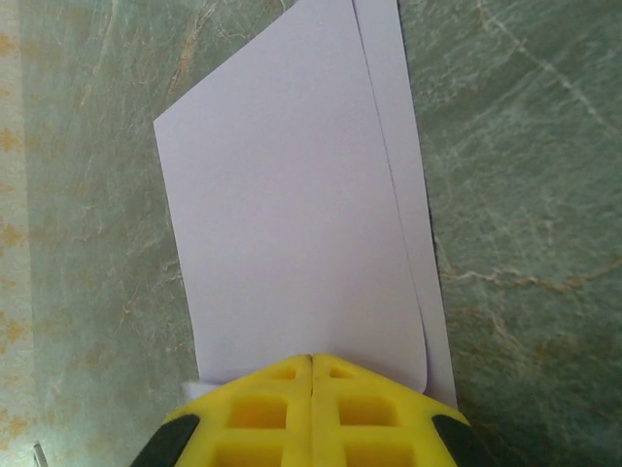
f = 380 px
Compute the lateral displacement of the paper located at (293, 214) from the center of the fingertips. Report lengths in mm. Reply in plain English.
Just about 7 mm left.

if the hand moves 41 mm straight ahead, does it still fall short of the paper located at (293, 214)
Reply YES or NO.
NO

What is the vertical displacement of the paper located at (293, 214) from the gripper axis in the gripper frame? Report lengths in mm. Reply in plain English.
Shift 29 mm up to line up.

